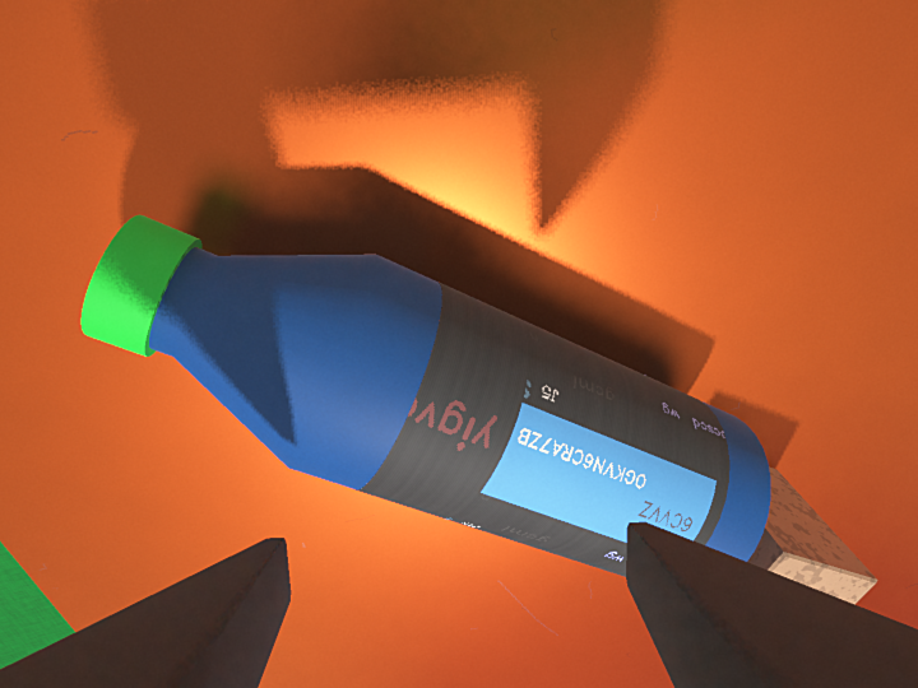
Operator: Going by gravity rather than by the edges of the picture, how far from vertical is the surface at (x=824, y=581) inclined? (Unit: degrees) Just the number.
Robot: 90
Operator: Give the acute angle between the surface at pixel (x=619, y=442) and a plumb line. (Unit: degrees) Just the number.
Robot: 51
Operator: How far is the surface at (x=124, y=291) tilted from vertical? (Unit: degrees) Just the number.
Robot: 71
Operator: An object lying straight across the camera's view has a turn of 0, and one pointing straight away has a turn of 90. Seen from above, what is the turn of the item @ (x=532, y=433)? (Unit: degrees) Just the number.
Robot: 27
